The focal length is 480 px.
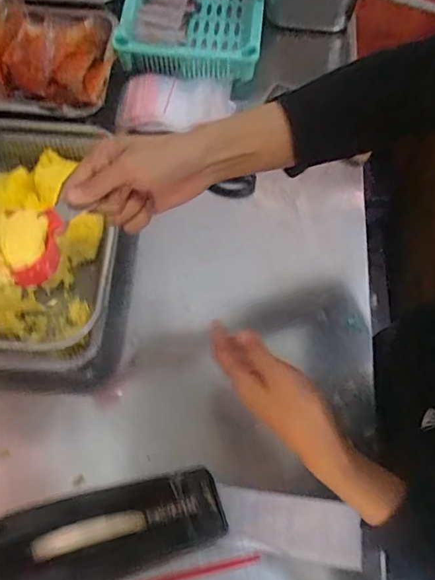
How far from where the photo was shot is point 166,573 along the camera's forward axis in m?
0.417

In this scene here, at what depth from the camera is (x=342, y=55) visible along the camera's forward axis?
2.982 feet

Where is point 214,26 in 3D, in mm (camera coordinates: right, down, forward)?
(-6, -420, 868)

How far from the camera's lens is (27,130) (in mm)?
629

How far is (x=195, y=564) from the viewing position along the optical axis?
1.392ft

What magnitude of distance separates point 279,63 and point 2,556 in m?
0.818

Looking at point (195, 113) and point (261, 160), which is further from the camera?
point (195, 113)

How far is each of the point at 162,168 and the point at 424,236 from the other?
285 millimetres

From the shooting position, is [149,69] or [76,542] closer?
[76,542]

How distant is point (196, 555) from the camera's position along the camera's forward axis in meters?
0.424

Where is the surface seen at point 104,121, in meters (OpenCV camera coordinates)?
(-0.159, -0.225, 0.715)

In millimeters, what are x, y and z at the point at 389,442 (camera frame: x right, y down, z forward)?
(181, 165, 488)

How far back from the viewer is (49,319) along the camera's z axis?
1.805 ft

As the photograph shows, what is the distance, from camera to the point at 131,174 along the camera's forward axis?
39.8 centimetres

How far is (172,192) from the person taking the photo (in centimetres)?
42.0

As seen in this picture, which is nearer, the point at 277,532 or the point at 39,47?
the point at 277,532

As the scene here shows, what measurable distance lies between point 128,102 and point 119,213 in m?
0.360

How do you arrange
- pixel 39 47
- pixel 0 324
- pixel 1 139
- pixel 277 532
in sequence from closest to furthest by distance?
pixel 277 532 → pixel 0 324 → pixel 1 139 → pixel 39 47

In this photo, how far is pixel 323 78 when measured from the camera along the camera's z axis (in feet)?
1.436

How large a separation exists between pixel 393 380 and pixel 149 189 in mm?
324

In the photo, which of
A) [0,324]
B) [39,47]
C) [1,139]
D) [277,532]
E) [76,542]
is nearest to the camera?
[76,542]

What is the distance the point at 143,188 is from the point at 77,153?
0.901 ft

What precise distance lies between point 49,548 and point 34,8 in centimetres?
74.7
